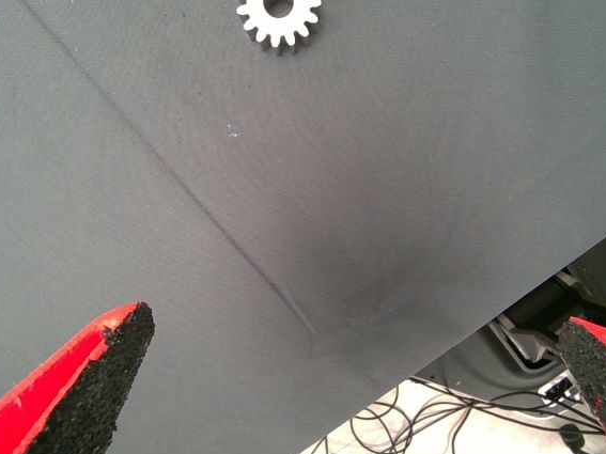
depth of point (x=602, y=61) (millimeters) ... 230
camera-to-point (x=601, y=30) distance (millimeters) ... 227
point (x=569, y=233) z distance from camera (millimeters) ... 248
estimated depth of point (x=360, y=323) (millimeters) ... 262
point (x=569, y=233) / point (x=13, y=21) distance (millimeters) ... 342
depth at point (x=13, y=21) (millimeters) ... 229
